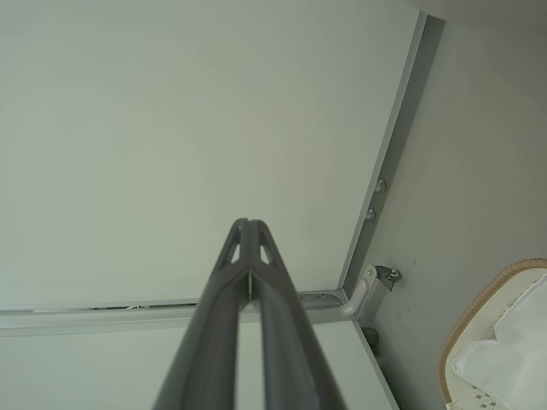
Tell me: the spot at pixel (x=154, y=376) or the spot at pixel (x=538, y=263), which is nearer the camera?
The spot at pixel (x=538, y=263)
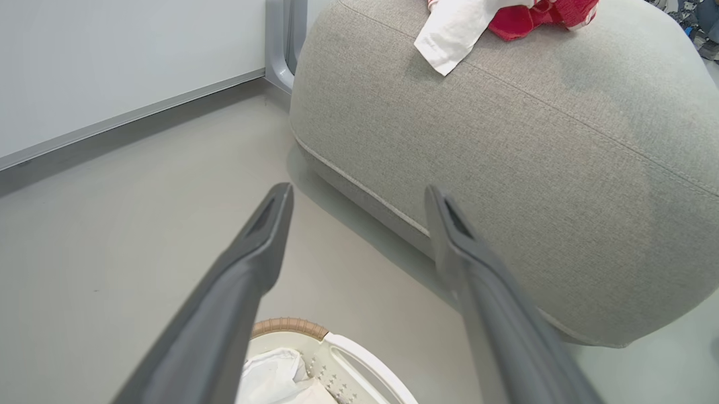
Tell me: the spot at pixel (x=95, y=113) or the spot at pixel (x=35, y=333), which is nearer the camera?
The spot at pixel (x=35, y=333)
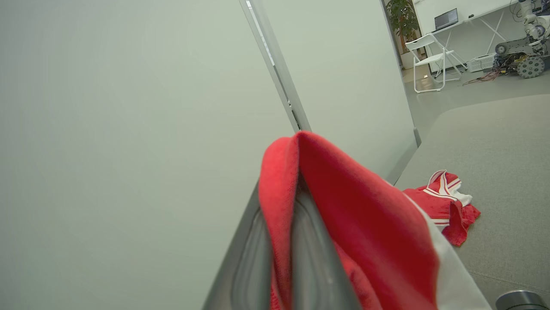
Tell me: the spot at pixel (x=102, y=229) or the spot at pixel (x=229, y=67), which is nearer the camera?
The spot at pixel (x=102, y=229)
